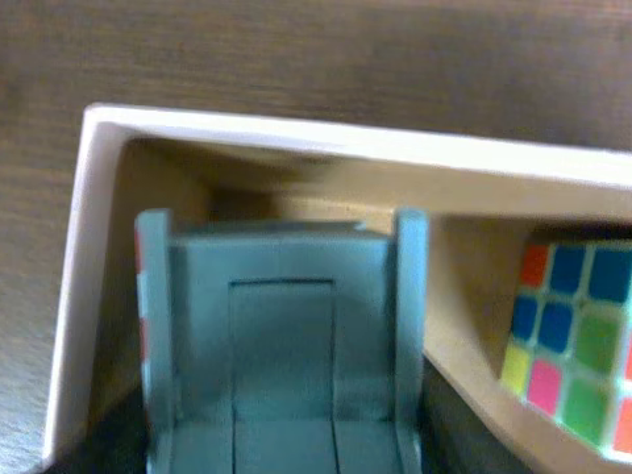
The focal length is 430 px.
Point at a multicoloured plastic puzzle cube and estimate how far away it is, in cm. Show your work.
Position in the image: (593, 361)
Endpoints: (591, 242), (591, 445)
Apparent span = 445 - 242 = 203 px
True span ≈ 5.5 cm
Distance from the camera = focal length × true span / apparent span = 430 × 5.5 / 203 = 11.7 cm
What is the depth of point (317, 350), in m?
0.077
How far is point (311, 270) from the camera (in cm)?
7.6
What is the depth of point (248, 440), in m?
0.077
